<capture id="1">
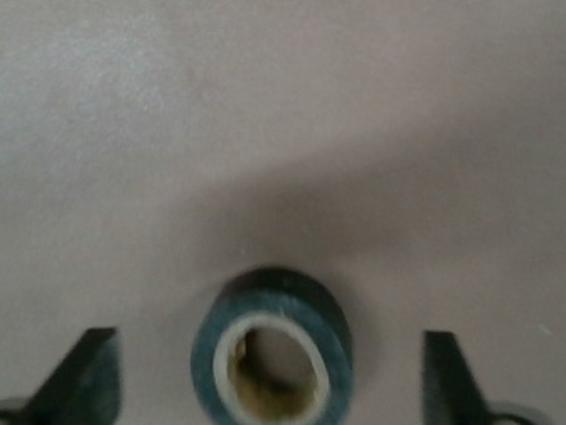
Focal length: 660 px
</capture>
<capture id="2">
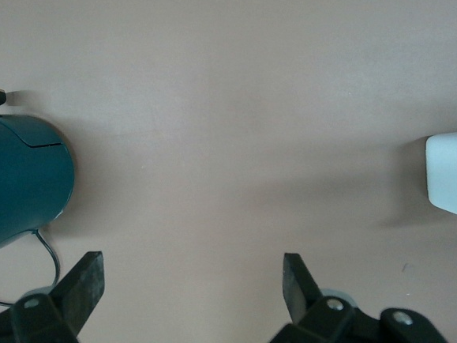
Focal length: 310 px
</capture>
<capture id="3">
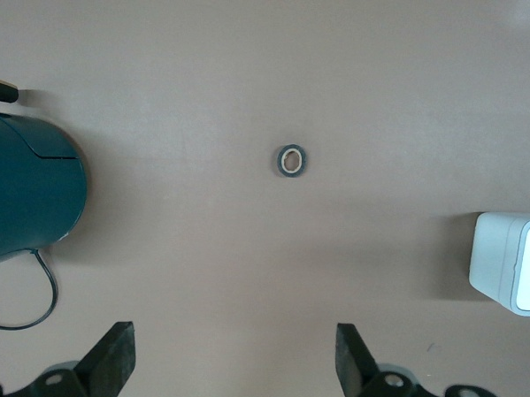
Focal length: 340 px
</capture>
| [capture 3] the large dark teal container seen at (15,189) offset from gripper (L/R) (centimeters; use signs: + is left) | 30 |
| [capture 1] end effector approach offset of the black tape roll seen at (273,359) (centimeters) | 5 |
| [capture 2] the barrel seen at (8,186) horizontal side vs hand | left |
